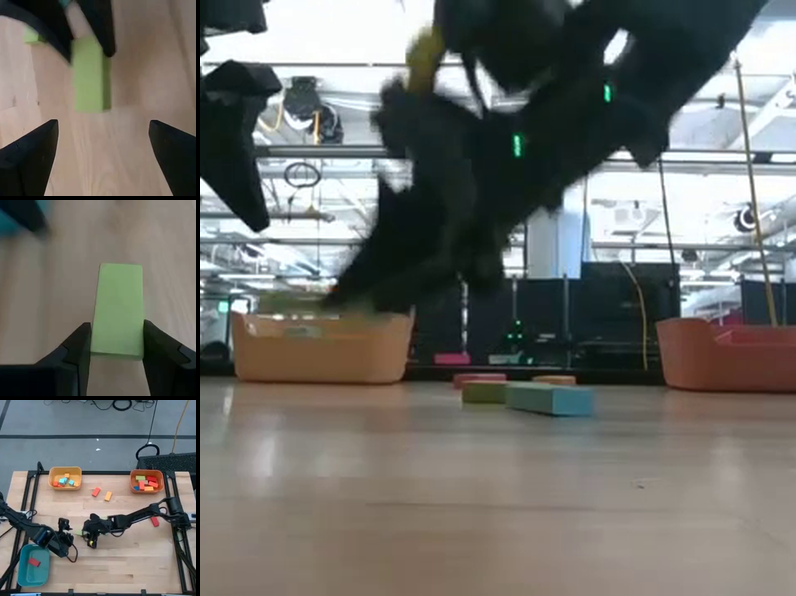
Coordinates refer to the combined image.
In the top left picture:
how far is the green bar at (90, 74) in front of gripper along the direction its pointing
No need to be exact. Approx. 5 cm.
